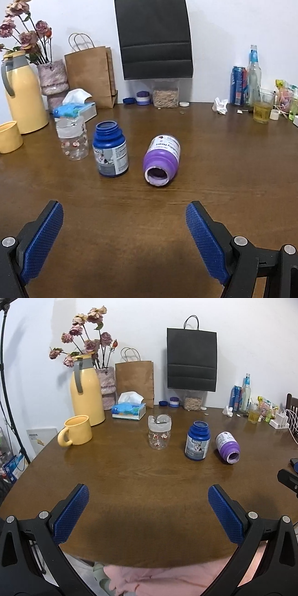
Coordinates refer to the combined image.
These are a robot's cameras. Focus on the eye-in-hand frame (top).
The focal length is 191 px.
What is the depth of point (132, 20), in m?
0.56
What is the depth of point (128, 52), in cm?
62.4
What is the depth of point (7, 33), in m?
0.60
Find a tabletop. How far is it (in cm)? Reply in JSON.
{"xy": [237, 164], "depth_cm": 36.3}
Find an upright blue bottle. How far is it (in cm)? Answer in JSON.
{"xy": [110, 149], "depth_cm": 34.4}
